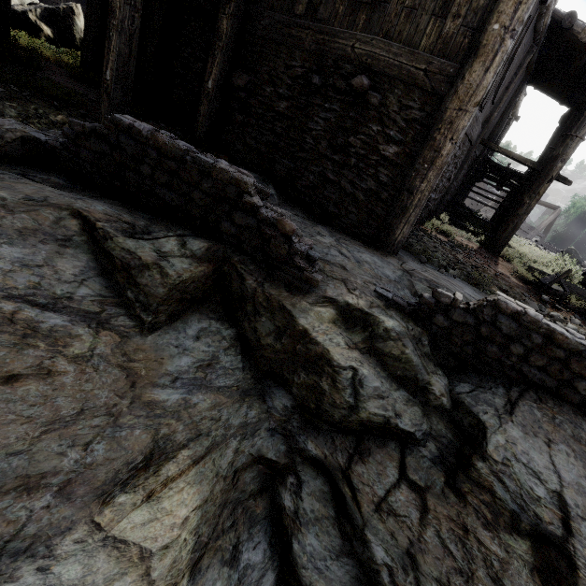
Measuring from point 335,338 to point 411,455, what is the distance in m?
1.53

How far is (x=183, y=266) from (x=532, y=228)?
105 feet

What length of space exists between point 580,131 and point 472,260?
441cm

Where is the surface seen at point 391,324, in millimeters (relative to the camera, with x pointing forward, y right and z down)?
(3545, 1171, 381)

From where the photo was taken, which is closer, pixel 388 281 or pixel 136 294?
pixel 136 294

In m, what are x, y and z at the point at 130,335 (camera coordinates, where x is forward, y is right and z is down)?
(2.76, -1.49, 0.39)

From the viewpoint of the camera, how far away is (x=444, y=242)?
7.67 meters

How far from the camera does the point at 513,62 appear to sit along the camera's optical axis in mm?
6437

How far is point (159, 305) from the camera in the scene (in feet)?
9.31

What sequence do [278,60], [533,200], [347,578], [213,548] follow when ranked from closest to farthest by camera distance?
[213,548] < [347,578] < [278,60] < [533,200]

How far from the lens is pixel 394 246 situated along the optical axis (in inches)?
215

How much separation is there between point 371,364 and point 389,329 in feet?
1.56

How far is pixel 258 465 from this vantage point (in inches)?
128

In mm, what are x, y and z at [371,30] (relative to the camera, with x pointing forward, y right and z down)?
(4983, 1307, -4345)

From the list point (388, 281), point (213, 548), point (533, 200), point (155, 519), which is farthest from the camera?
point (533, 200)

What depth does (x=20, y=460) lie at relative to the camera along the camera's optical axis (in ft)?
6.25

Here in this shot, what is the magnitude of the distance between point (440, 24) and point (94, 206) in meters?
5.45

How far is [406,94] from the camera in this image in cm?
494

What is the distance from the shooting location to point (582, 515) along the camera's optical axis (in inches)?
109

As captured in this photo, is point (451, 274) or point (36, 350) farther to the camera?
point (451, 274)

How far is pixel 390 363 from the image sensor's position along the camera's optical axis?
3488 mm

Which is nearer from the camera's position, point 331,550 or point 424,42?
point 331,550

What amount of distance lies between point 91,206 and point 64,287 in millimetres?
945
